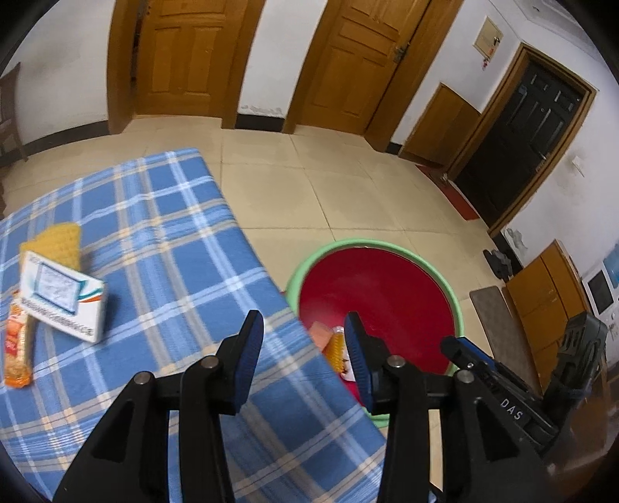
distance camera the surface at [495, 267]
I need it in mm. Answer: 1429
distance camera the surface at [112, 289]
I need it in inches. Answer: 6.3
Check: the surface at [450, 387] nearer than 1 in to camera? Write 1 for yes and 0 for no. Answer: 0
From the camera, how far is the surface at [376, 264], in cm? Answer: 36.1
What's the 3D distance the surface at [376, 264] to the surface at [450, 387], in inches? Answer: 12.0
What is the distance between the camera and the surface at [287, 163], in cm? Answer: 138.0
